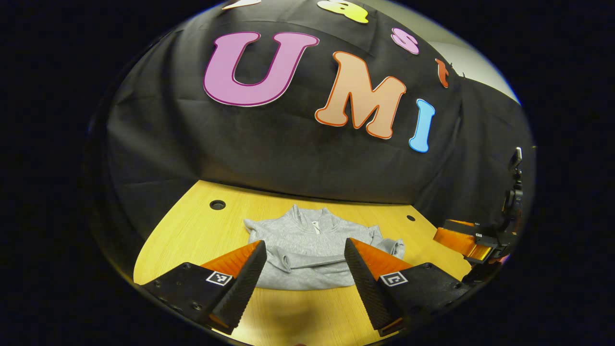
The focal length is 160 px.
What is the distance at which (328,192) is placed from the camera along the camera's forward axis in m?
0.560

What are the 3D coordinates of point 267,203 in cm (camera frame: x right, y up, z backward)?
(-13.1, -10.0, -49.0)

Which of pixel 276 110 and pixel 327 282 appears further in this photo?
pixel 276 110

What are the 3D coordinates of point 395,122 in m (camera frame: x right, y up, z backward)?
(0.310, 0.218, -0.446)

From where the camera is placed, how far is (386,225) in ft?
1.662

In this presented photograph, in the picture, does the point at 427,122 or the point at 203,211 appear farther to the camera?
the point at 427,122

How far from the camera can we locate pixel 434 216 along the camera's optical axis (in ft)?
2.235

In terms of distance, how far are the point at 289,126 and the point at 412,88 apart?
1.635ft

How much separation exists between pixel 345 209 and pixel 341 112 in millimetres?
392

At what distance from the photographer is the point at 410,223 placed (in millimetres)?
539

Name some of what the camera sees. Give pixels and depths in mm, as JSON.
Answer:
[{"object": "hoodie", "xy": [312, 250], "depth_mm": 334}, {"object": "table", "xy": [192, 230], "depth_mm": 286}]

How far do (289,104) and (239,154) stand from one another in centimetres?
23.3

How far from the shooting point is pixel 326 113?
0.409 meters

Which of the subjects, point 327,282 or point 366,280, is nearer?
point 366,280

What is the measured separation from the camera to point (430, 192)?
2.212 feet

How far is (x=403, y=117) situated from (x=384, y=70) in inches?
8.25

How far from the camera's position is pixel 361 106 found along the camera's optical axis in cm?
40.9

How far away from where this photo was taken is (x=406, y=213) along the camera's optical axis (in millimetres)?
621
